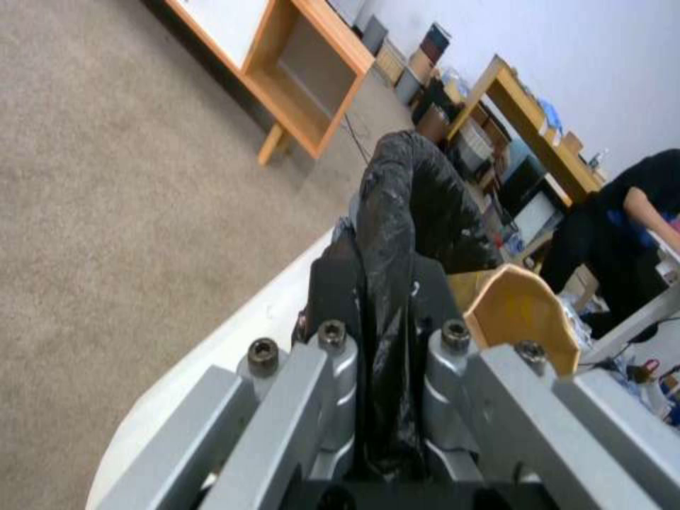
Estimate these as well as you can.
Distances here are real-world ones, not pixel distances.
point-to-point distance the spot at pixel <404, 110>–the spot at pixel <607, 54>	78.0 inches.
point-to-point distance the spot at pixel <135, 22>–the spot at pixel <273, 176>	22.3 inches.
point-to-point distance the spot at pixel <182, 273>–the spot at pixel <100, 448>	11.8 inches.
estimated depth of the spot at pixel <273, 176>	46.0 inches.
